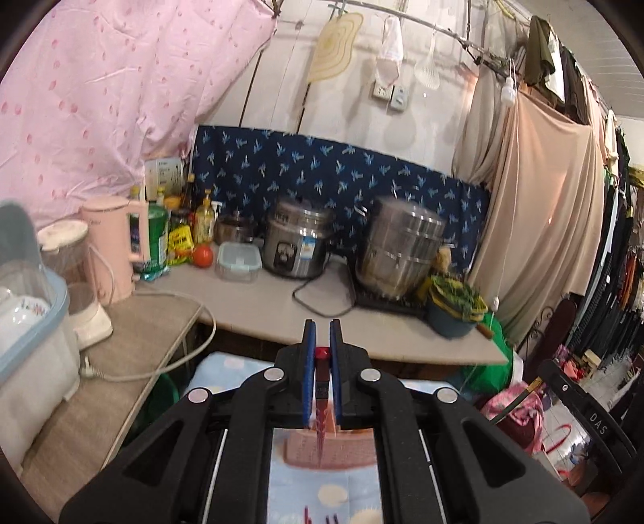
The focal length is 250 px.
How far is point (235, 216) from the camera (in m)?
1.010
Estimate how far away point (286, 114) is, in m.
1.018
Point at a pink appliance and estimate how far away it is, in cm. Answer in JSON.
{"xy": [110, 257], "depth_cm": 42.4}
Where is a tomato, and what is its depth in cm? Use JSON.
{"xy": [202, 255], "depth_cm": 78.6}
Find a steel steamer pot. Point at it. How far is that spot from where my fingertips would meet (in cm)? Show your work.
Where the fingertips would meet: pixel (322, 326), depth ≈ 13.1 cm
Steel steamer pot: pixel (403, 235), depth ≈ 74.5 cm
Ahead = object depth − fingertip depth = 74.5 − 13.1 = 61.4 cm
Right of the fingertips ≈ 25.3 cm
Down from the fingertips ≈ -11.7 cm
Distance = √(ahead² + right² + down²) = √(61.4² + 25.3² + (-11.7)²) = 67.4 cm
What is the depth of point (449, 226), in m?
1.073
